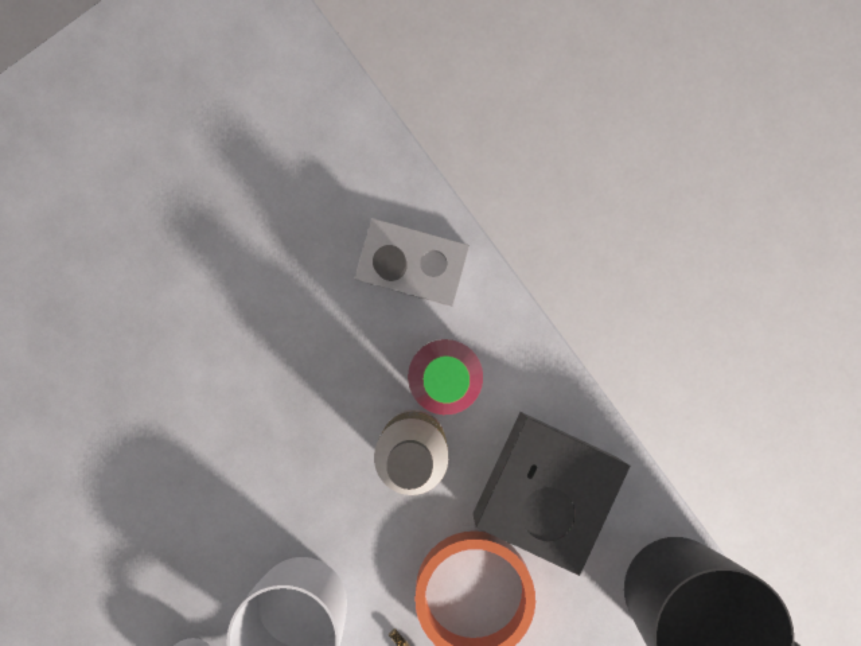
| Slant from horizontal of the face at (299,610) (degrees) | 0° |
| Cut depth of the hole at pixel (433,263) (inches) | 0.5 inches |
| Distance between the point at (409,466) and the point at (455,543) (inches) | 4.5 inches |
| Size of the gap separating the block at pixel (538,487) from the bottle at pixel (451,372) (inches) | 1.7 inches |
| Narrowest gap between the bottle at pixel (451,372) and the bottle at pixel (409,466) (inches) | 0.3 inches |
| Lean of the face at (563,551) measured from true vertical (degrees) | 90° |
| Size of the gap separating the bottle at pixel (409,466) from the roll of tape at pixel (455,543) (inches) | 2.1 inches |
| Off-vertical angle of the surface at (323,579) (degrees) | 2° |
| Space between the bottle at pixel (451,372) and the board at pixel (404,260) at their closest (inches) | 1.0 inches |
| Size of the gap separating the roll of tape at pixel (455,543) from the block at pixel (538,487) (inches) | 0.3 inches |
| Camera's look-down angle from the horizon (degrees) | 89° |
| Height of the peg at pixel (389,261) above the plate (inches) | 1.1 inches |
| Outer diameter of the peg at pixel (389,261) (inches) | 1.0 inches |
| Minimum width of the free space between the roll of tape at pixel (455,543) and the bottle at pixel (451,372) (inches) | 4.0 inches |
